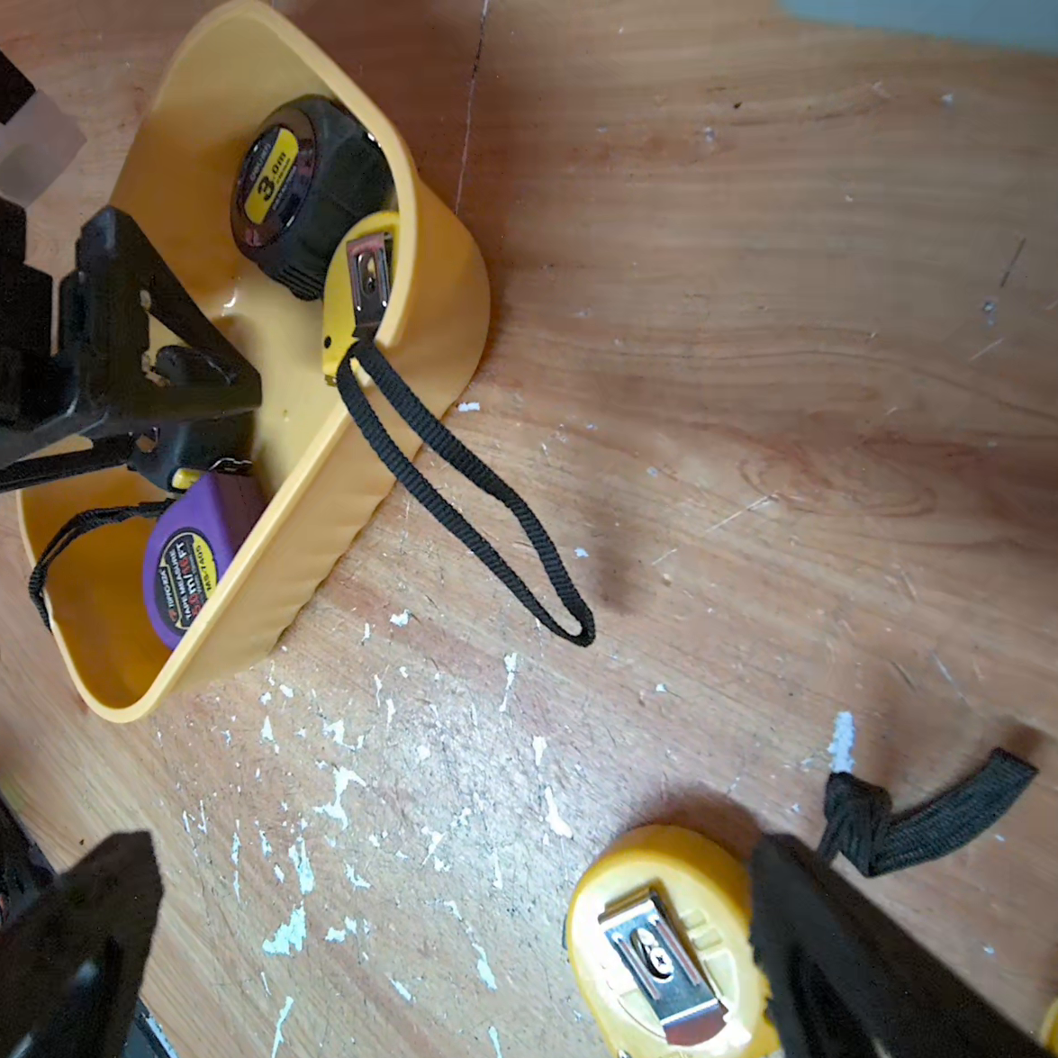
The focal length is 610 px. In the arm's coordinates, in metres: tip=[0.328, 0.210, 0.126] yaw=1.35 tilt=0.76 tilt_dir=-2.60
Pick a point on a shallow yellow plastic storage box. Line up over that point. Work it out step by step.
Shallow yellow plastic storage box: at (248, 61)
Where the gripper would land: (662, 719)
Gap right in the picture ≈ -0.134 m
Gap up in the picture ≈ 0.220 m
Picture right, in the arm's axes = (cos(yaw), sin(yaw)) = (cos(1.35), sin(1.35)) = (0.219, 0.976)
Picture up, in the arm's axes = (-sin(yaw), cos(yaw)) = (-0.976, 0.219)
Move = gap right × picture right + gap up × picture up = -0.134 × (0.219, 0.976) + 0.220 × (-0.976, 0.219) = (-0.244, -0.083) m
Goal = tip + move = (0.328, 0.210) + (-0.244, -0.083) = (0.084, 0.127) m
Length of the move = √((-0.244)² + (-0.083)²) = 0.258 m
Lined up already (within 0.02 m)? 0.258 ≥ 0.02, so no
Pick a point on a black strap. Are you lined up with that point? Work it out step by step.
Black strap: at (363, 350)
Where the gripper would land: (662, 719)
Gap right in the picture ≈ -0.064 m
Gap up in the picture ≈ 0.101 m
Picture right, in the arm's axes = (cos(yaw), sin(yaw)) = (cos(1.35), sin(1.35)) = (0.219, 0.976)
Picture up, in the arm's axes = (-sin(yaw), cos(yaw)) = (-0.976, 0.219)
Move = gap right × picture right + gap up × picture up = -0.064 × (0.219, 0.976) + 0.101 × (-0.976, 0.219) = (-0.113, -0.040) m
Goal = tip + move = (0.328, 0.210) + (-0.113, -0.040) = (0.215, 0.170) m
Length of the move = √((-0.113)² + (-0.040)²) = 0.120 m
Lined up (within 0.02 m)? 0.120 ≥ 0.02, so no
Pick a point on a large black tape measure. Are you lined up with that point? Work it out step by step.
Large black tape measure: at (314, 174)
Where the gripper would land: (662, 719)
Gap right in the picture ≈ -0.115 m
Gap up in the picture ≈ 0.180 m
Picture right, in the arm's axes = (cos(yaw), sin(yaw)) = (cos(1.35), sin(1.35)) = (0.219, 0.976)
Picture up, in the arm's axes = (-sin(yaw), cos(yaw)) = (-0.976, 0.219)
Move = gap right × picture right + gap up × picture up = -0.115 × (0.219, 0.976) + 0.180 × (-0.976, 0.219) = (-0.201, -0.073) m
Goal = tip + move = (0.328, 0.210) + (-0.201, -0.073) = (0.127, 0.137) m
Length of the move = √((-0.201)² + (-0.073)²) = 0.214 m
Lined up (within 0.02 m)? 0.214 ≥ 0.02, so no
